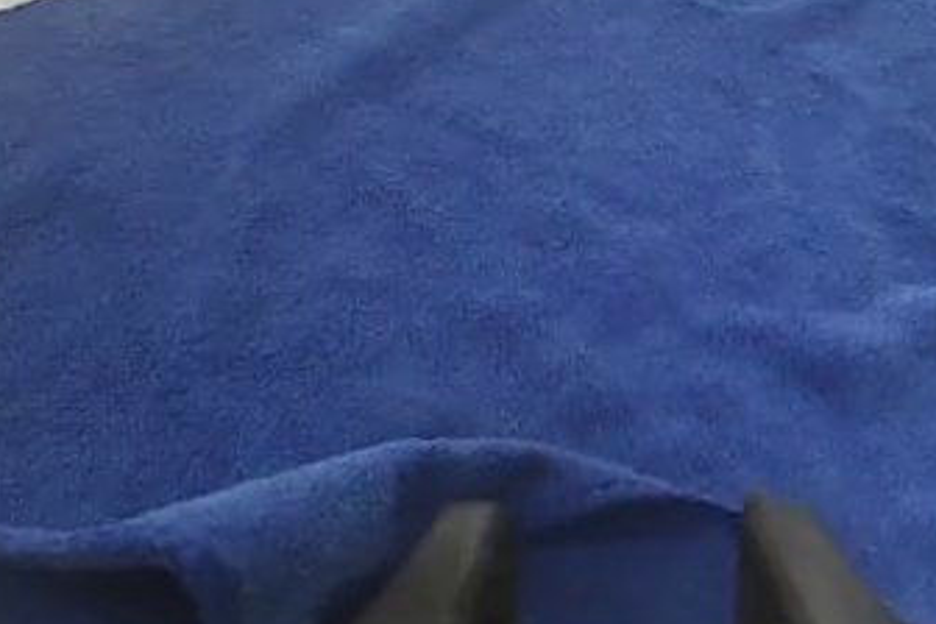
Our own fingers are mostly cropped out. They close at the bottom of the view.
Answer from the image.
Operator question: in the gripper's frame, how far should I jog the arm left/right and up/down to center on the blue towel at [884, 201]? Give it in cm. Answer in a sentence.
It's 7.6 cm to the right and 5.3 cm down.
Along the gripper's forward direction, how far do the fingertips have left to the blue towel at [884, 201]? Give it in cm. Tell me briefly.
About 26.0 cm, forward only.
